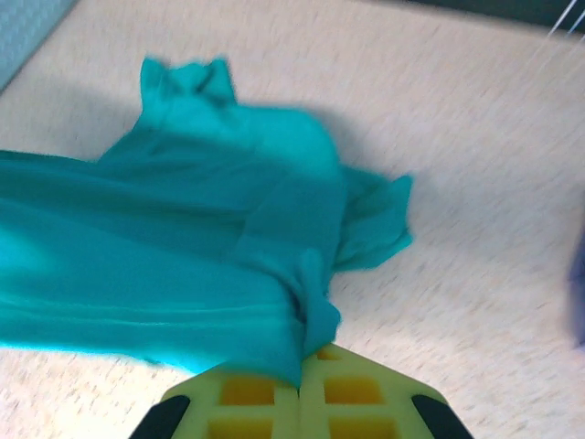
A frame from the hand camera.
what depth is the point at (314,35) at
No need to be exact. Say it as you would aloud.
Forty-seven centimetres

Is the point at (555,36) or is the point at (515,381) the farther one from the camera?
The point at (555,36)

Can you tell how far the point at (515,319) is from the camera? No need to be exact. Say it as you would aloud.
Thirty-three centimetres

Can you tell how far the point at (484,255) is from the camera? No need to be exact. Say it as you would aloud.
Thirty-five centimetres

